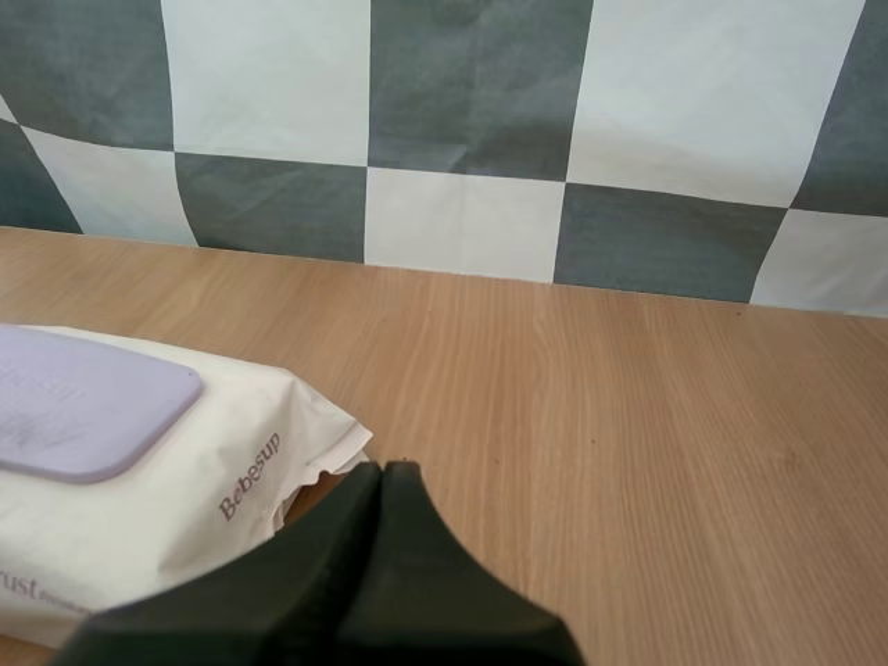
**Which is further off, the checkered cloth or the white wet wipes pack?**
the checkered cloth

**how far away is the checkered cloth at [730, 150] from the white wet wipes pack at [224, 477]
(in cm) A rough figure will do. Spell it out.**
thirty-eight centimetres

